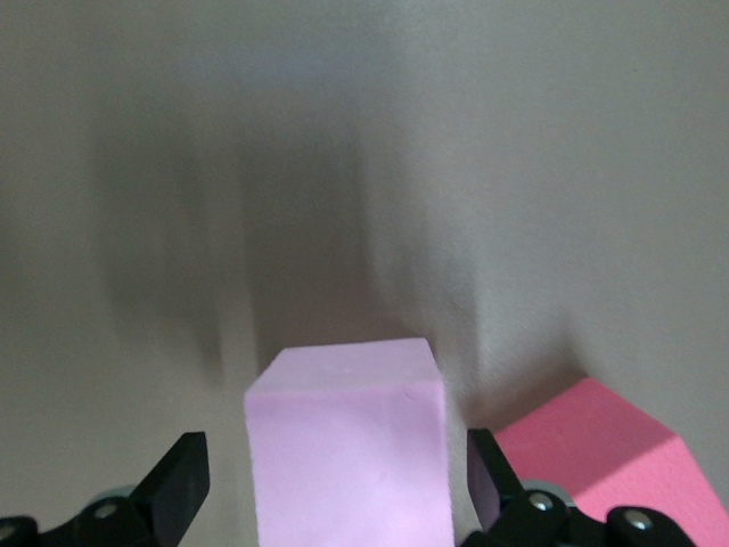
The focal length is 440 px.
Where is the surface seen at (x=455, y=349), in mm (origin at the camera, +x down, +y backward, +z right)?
(32, -189, 38)

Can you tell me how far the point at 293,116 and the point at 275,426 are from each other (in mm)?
122

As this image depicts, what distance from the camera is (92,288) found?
18.8 centimetres

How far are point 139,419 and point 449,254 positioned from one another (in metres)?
0.15

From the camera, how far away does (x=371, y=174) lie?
18.3 centimetres

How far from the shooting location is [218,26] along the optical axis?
0.18m

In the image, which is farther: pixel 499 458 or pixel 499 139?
pixel 499 139

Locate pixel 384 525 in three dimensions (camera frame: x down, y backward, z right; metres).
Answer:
(0.074, -0.129, 0.005)

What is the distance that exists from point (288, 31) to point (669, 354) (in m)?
0.21

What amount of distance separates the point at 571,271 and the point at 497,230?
36 millimetres

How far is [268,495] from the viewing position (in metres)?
0.13

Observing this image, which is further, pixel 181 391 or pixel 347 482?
pixel 181 391

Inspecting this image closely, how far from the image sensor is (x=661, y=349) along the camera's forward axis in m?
0.19

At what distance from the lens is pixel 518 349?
0.19 meters

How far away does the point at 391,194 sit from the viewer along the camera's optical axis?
184 mm

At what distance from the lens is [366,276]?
18.7 centimetres

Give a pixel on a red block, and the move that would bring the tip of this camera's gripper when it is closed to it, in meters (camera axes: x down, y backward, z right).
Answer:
(603, 457), offset (0.000, 0.022, 0.088)
